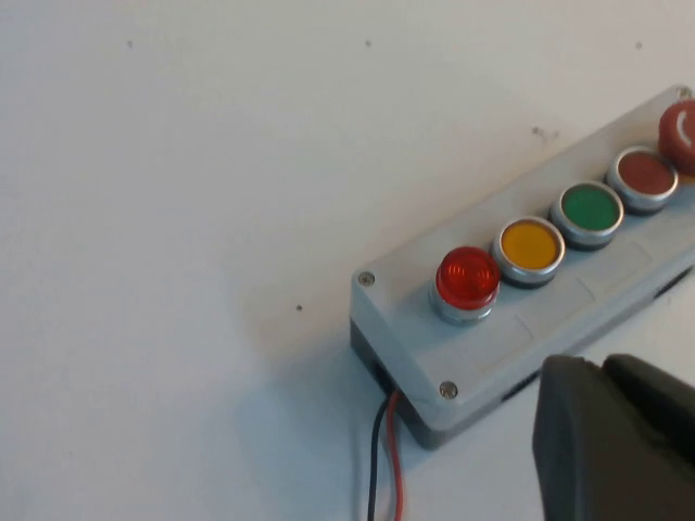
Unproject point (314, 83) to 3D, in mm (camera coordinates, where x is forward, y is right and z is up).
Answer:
(425, -17, 120)

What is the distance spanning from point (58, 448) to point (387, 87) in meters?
0.281

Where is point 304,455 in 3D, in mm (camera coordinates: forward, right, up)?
(315, -17, -89)

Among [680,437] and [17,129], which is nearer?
[680,437]

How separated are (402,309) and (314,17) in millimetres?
261

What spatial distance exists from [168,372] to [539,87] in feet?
0.929

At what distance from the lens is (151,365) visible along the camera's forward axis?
0.339 metres

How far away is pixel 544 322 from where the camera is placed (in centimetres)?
27.1

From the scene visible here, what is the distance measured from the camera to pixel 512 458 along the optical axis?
312mm

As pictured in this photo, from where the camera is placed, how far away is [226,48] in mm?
440

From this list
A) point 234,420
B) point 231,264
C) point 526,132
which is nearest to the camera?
point 234,420

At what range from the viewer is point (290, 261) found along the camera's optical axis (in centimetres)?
36.6

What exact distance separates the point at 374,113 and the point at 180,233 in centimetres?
14.1

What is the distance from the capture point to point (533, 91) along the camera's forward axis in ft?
1.369

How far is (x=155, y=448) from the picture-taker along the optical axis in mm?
319

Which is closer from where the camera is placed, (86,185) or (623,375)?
(623,375)

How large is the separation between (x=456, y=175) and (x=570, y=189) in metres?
0.110

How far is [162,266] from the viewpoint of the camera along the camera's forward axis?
0.366m

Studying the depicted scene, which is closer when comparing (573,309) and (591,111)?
(573,309)

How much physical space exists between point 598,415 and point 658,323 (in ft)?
0.919

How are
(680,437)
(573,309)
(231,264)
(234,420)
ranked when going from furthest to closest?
(231,264) → (234,420) → (573,309) → (680,437)

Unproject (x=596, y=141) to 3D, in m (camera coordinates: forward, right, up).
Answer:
(0.312, 0.121, 0.060)

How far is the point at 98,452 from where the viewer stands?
1.045 ft
